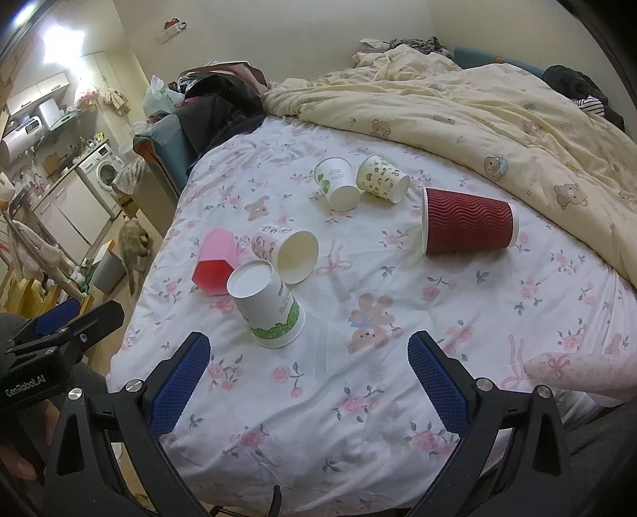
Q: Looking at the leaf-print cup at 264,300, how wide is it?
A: Approximately 5.6 cm.
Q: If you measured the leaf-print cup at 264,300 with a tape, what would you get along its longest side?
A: 10.2 cm or so.
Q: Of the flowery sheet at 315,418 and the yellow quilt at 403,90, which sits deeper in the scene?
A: That would be the yellow quilt.
